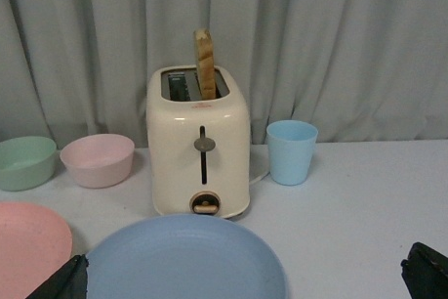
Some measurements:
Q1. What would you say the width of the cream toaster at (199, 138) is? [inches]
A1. Probably around 5.0 in.

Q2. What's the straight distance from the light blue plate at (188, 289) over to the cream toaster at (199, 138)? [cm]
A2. That's roughly 17.3 cm.

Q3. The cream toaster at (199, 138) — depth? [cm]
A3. Depth: 45.9 cm.

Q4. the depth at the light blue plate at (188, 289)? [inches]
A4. Approximately 16.9 in.

